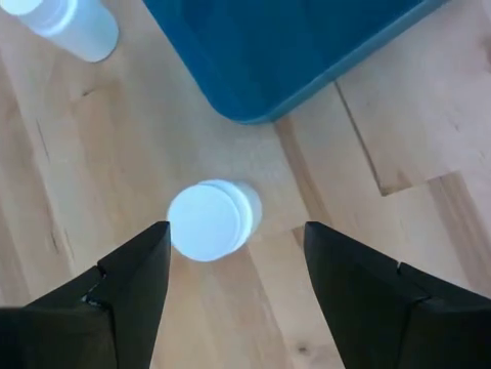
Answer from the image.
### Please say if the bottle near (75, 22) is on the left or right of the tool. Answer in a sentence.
The bottle near (75, 22) is positioned to the gripper's left.

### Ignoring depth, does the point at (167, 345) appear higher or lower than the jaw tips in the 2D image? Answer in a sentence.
The point at (167, 345) is lower in the 2D image.

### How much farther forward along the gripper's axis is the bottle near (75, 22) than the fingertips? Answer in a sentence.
The fingertips would draw even with the bottle near (75, 22) after a forward move of 5.0 inches.

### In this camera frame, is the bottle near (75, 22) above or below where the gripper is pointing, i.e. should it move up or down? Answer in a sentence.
For pointing at the bottle near (75, 22), the required shift in the wrist image is up.

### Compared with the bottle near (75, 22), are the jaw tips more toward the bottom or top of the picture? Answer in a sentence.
The jaw tips are nearer the bottom of the picture than the bottle near (75, 22).

